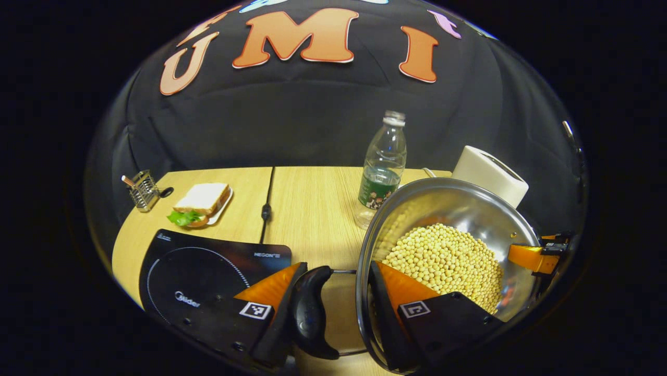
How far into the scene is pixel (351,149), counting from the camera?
~535 mm

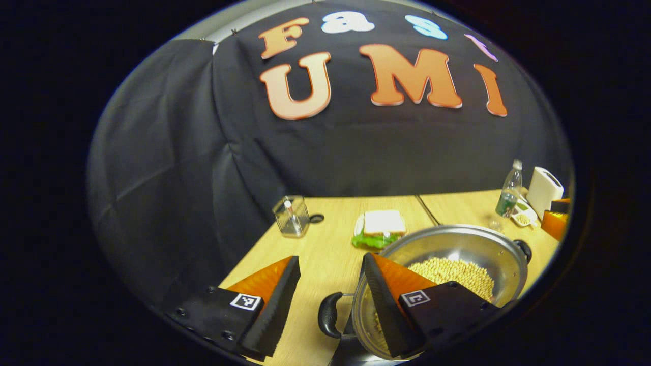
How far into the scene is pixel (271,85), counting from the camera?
~538 mm

